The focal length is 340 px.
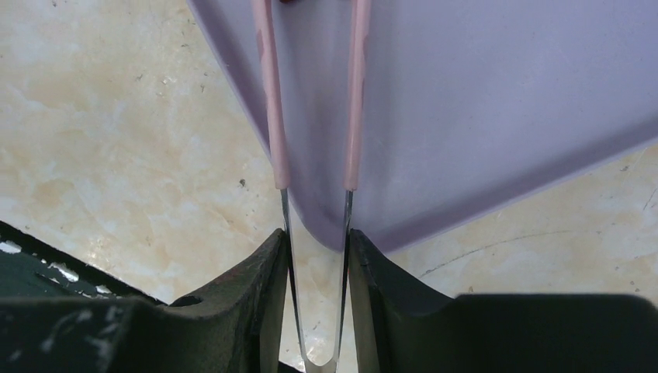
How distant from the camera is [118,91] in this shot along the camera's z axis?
0.162m

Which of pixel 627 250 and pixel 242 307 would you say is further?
pixel 627 250

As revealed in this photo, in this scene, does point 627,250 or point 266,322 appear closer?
point 266,322

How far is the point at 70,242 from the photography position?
18.3 cm

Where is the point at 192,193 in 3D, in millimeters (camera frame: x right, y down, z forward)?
(-71, 3, 174)

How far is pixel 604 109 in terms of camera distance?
0.154 metres

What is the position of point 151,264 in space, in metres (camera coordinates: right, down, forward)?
(-0.098, 0.042, 0.184)

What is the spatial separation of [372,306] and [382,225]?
108 millimetres

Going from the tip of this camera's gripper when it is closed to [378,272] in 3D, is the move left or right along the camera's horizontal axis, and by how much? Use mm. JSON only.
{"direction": "right", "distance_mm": 18}

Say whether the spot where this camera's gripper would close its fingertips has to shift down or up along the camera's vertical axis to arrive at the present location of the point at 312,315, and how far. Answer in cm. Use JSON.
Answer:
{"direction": "down", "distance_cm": 5.1}

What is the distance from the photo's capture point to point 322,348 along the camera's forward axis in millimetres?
193

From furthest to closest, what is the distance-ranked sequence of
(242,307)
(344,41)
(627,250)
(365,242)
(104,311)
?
1. (627,250)
2. (344,41)
3. (365,242)
4. (242,307)
5. (104,311)

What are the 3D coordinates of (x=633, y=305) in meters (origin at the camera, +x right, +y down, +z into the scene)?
(0.031, 0.012, 0.033)

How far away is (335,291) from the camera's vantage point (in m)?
0.184

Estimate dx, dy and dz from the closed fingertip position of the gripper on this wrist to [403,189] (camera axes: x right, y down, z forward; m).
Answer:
(0.041, -0.020, 0.019)

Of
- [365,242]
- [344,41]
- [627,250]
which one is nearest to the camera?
[365,242]

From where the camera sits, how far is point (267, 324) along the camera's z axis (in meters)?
0.083

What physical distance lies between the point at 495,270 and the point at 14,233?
262 millimetres

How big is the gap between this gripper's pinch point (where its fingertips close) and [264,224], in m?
0.041

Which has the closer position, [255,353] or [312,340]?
[255,353]

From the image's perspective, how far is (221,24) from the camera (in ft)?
0.493

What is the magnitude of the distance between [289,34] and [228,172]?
72 mm

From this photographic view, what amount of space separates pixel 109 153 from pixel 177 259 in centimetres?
6.5

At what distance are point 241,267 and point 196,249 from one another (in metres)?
0.096

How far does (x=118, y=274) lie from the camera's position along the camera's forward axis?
0.186 m

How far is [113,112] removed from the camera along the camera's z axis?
0.540 feet

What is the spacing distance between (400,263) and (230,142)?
108 millimetres
